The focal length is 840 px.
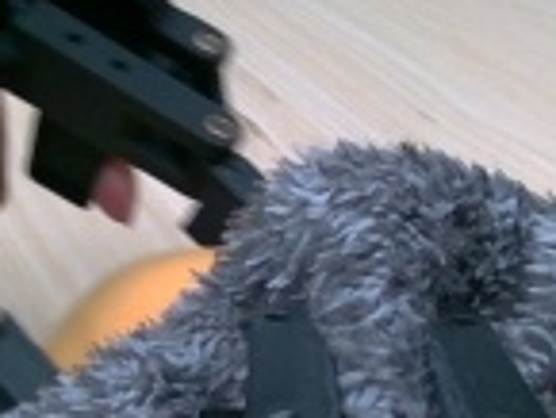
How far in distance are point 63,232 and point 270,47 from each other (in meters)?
0.20

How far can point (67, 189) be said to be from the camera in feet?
0.72

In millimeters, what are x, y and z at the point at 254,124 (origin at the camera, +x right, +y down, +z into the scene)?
(-11, -41, 423)

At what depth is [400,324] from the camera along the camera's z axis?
94mm

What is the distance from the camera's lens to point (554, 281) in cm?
9.7

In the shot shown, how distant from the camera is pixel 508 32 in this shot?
1.692 feet

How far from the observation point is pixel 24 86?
17.8 centimetres

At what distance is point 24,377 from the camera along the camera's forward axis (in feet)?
0.43

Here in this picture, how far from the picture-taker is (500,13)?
0.54 m

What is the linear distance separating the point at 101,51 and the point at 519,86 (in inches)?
13.08

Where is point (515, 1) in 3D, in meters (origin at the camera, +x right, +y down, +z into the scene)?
(0.154, -0.133, 0.557)

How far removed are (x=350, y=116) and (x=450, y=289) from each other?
0.34 metres

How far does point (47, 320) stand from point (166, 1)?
154 mm

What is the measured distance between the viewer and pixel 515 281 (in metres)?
0.10

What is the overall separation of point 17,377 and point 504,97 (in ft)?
1.20

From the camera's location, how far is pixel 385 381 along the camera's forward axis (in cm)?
8.8

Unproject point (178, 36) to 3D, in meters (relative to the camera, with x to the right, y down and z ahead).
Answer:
(-0.022, -0.037, 0.187)
